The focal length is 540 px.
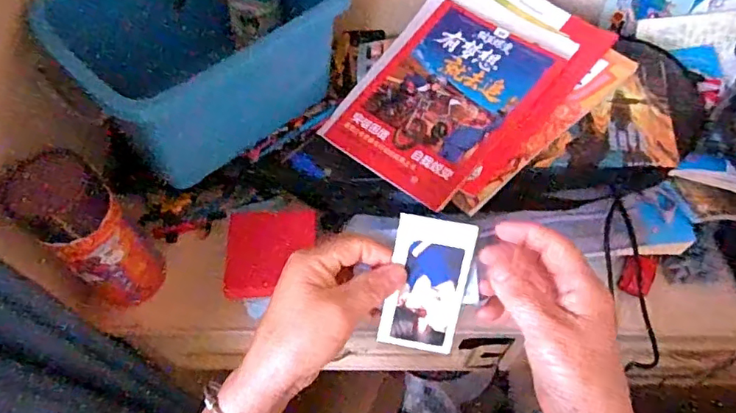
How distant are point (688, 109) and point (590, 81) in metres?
0.108

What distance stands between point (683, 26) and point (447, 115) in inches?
13.58

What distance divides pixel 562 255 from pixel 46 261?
1.375 ft

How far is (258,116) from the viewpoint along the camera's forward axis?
625 mm

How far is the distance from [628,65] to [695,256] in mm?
220

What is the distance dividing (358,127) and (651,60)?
1.152 feet

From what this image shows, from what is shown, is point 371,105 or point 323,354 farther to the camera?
point 371,105

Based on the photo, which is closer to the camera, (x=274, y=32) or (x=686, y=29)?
(x=274, y=32)

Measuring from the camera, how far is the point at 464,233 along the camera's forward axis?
1.181 feet

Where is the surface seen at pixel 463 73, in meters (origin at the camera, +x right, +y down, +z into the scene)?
(0.107, -0.149, 0.610)

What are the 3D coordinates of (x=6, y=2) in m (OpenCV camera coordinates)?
(-0.314, -0.178, 0.472)

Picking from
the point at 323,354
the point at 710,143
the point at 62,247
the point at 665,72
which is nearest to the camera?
the point at 323,354

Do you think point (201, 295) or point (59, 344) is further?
point (201, 295)

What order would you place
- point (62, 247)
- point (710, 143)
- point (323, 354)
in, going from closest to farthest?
point (323, 354), point (62, 247), point (710, 143)

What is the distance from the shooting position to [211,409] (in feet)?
1.099

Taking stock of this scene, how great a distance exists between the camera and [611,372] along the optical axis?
12.24 inches

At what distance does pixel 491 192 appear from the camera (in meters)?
0.555

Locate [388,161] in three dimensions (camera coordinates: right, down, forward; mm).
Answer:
(22, -49, 584)

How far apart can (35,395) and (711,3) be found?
2.739 ft

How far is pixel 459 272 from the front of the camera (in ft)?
1.192

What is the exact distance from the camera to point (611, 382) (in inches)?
12.16

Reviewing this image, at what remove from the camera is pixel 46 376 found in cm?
45.5

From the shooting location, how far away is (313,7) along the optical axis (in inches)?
23.06
